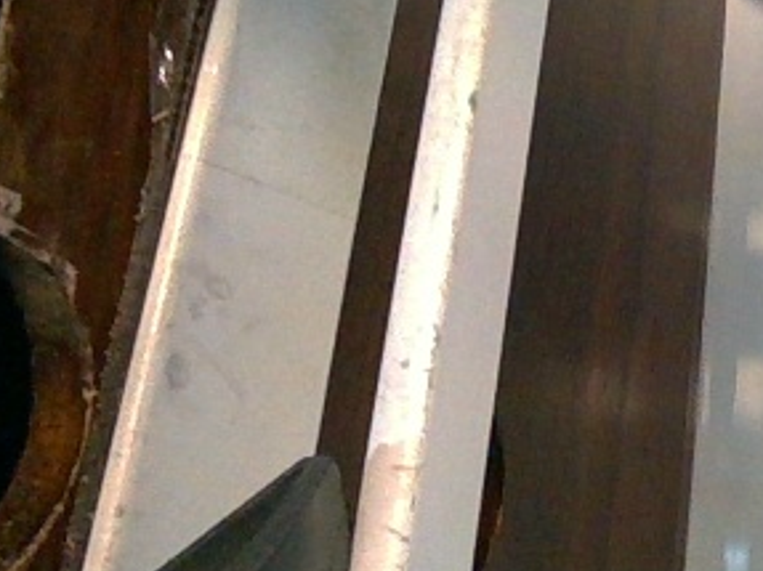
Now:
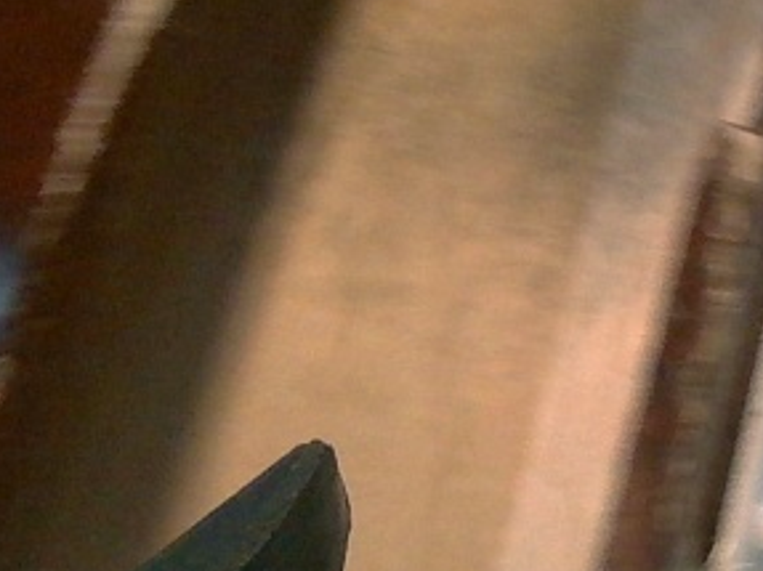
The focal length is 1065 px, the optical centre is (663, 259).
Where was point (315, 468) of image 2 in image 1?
on the gripper
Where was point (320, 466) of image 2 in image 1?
on the gripper
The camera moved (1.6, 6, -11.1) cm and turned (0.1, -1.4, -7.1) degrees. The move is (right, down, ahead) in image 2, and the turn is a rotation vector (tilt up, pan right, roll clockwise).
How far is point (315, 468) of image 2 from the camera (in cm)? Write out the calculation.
Match in image 1: it moves with the camera, so can't triangulate
Estimated depth ≈ 9.4 cm
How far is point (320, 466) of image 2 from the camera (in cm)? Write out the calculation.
Match in image 1: it moves with the camera, so can't triangulate
Estimated depth ≈ 9.5 cm
